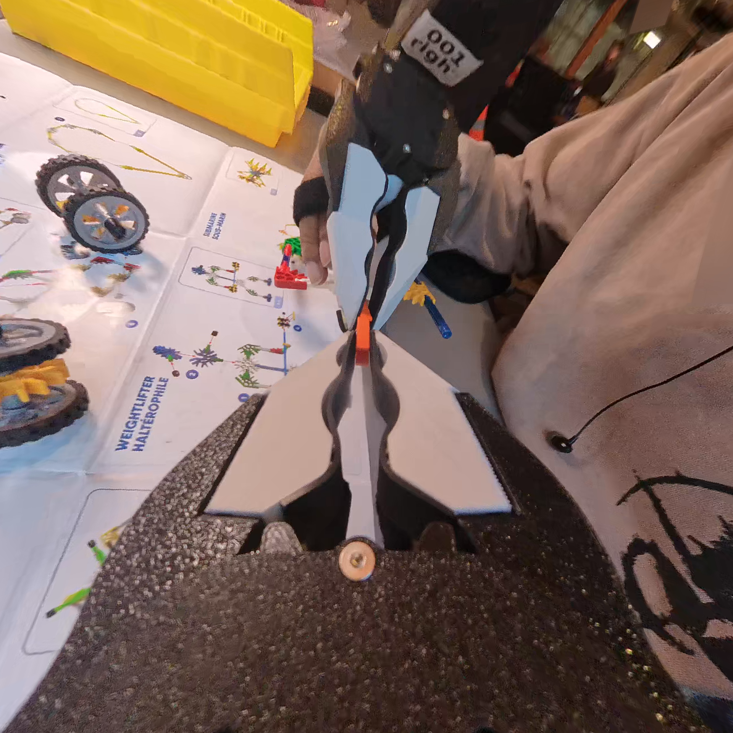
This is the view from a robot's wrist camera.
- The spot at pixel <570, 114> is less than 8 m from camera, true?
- yep
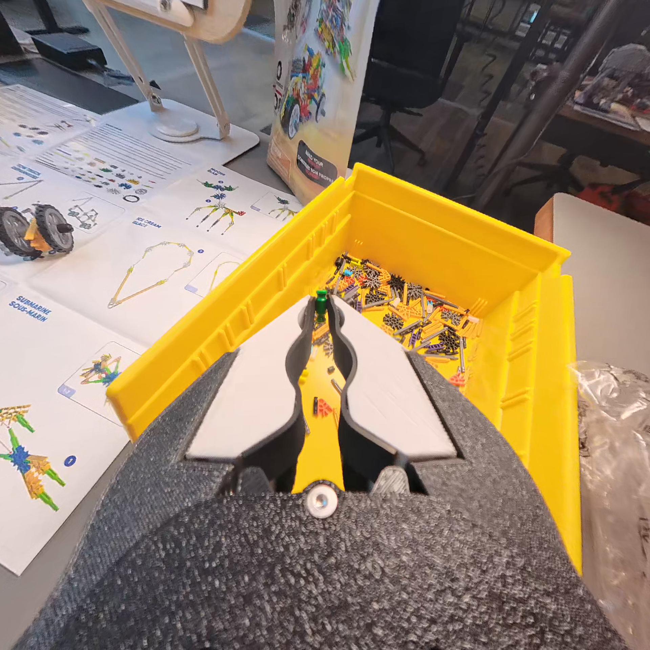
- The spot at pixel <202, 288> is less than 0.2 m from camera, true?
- nope
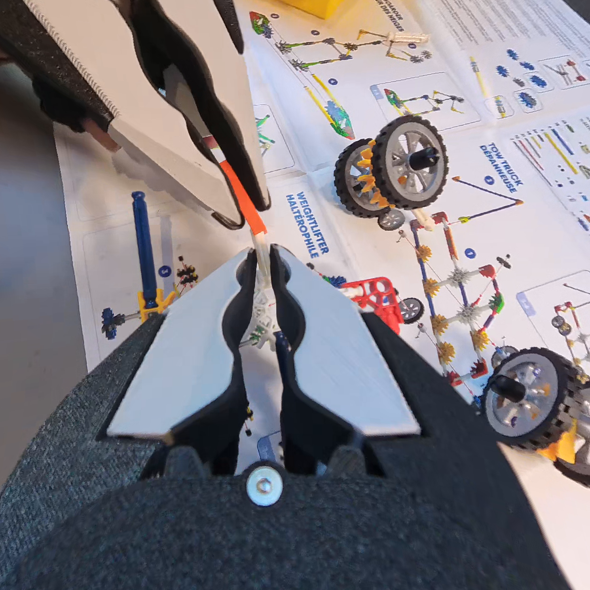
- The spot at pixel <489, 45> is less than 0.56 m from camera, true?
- yep
